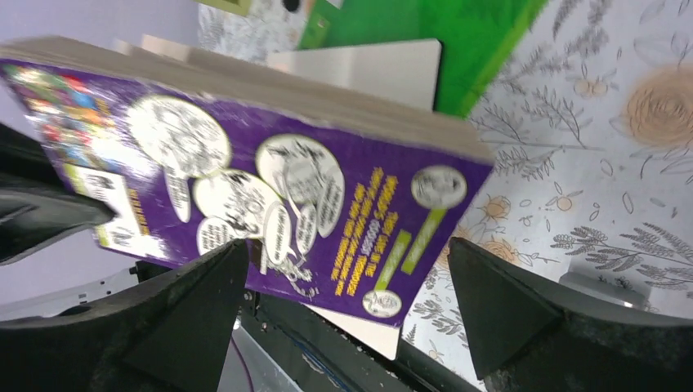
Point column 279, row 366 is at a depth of 52.4cm.
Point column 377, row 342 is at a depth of 36.9cm.
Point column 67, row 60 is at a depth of 13.3cm.
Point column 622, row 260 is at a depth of 21.7cm.
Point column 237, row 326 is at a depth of 61.2cm.
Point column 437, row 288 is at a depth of 31.8cm.
